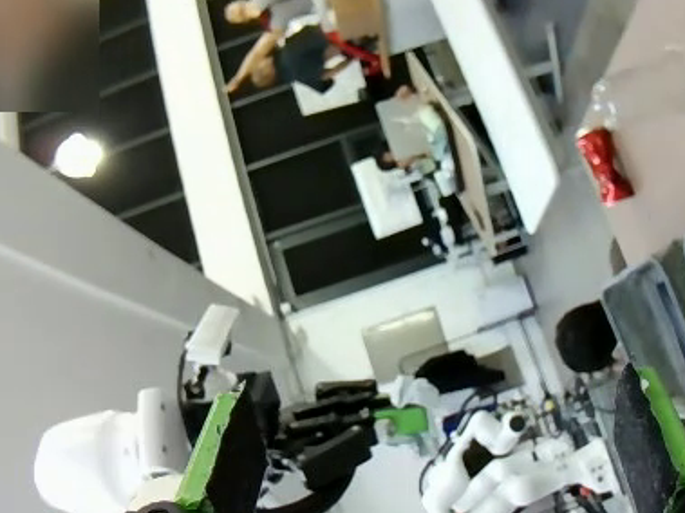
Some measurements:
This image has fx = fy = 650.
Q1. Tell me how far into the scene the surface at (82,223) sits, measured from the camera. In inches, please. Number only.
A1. 117.6

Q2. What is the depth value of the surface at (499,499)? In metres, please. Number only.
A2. 2.294

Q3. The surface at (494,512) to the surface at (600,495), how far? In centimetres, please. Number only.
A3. 44.6

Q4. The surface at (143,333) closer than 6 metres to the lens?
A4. yep

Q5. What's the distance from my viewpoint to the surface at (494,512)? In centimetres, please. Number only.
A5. 228.6

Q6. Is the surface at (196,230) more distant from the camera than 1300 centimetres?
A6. nope

